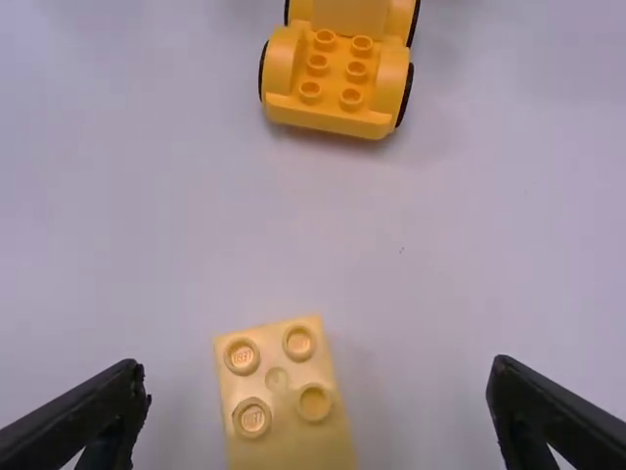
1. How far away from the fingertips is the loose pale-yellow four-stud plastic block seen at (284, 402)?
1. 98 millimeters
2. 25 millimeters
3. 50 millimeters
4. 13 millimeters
4
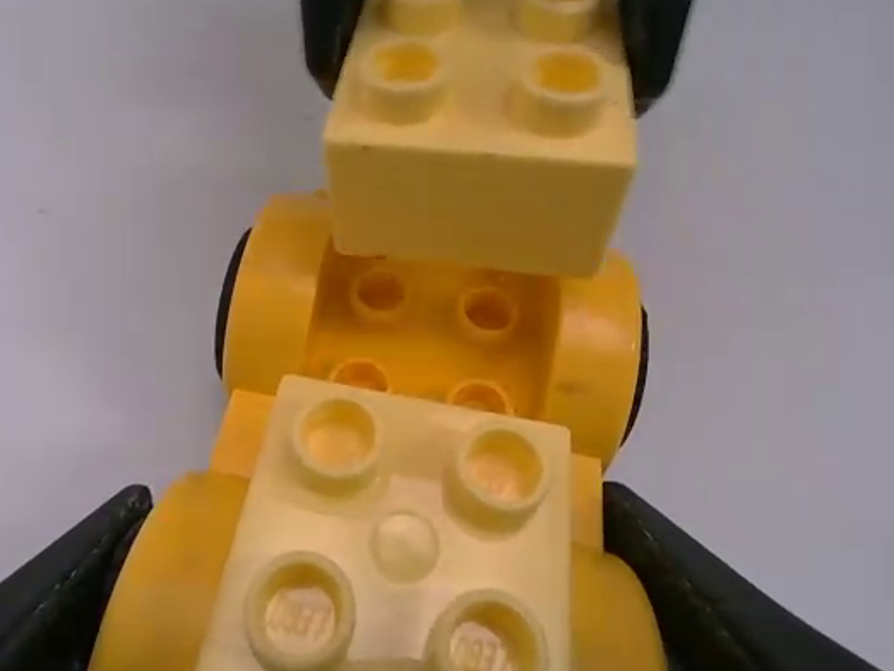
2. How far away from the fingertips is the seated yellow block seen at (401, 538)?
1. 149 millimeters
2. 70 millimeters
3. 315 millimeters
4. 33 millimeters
4
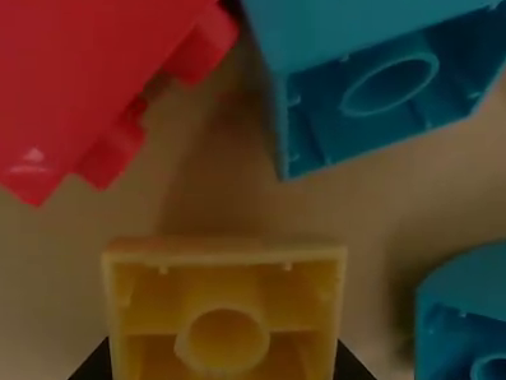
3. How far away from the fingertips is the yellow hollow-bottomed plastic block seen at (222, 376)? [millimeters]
20 millimeters
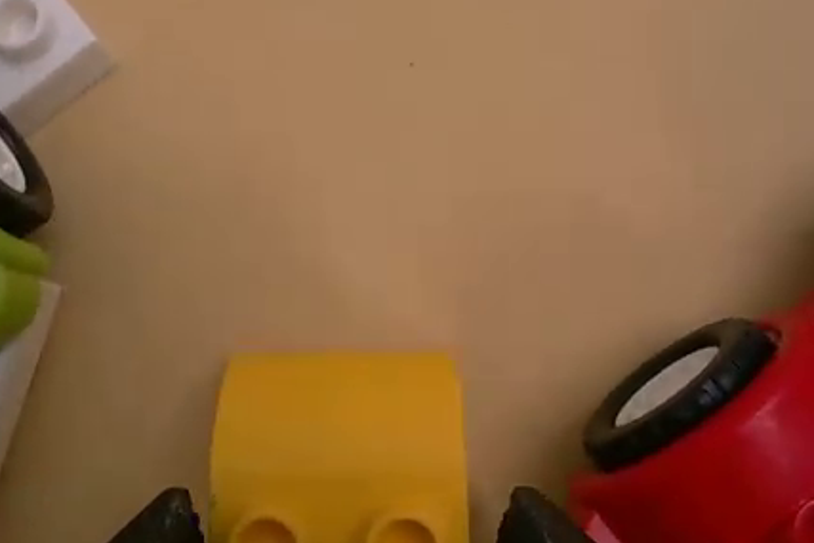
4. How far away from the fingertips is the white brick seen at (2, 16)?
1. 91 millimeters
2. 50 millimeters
1
